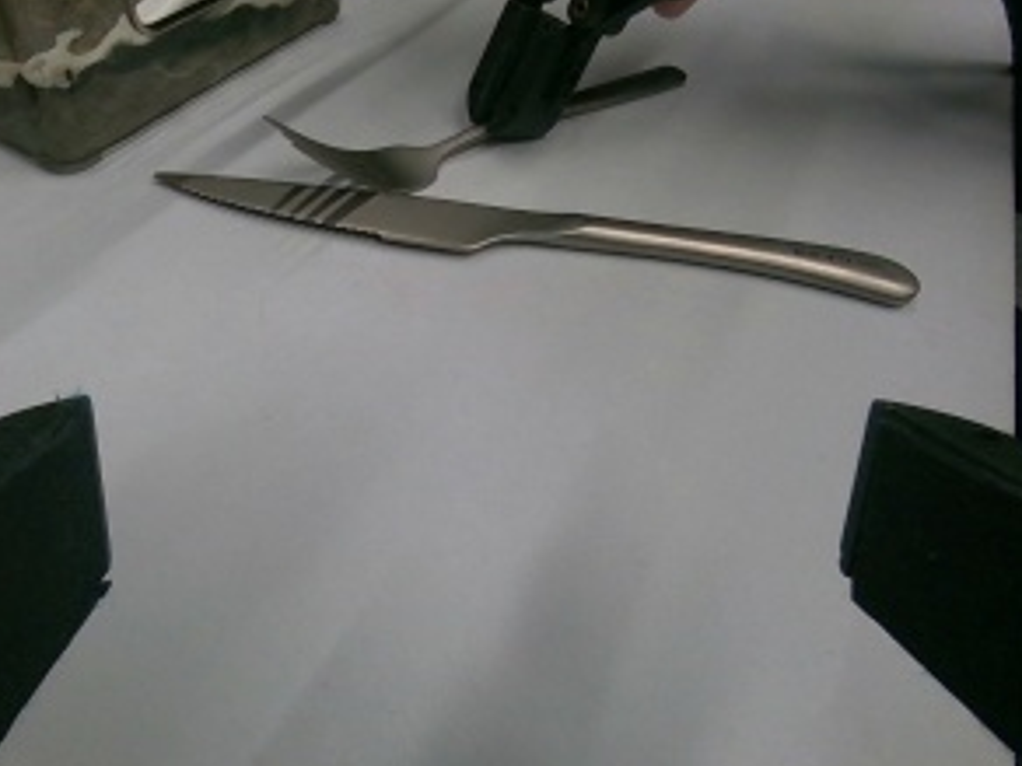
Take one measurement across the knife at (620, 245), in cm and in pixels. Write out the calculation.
Physical span ~ 21.9 cm
Edge pixels: (191, 193), (914, 281)
Span in pixels = sqrt((914 - 191)**2 + (281 - 193)**2) = 728 px
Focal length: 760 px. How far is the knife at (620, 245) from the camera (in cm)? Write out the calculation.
Depth = focal length * physical span / span in pixels = 760 * 21.9 / 728 = 22.9 cm
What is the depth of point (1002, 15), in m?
0.40
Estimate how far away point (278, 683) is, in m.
0.14
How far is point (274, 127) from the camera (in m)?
0.26
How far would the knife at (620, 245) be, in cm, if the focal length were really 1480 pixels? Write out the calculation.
Depth = focal length * physical span / span in pixels = 1480 * 21.9 / 728 = 44.5 cm
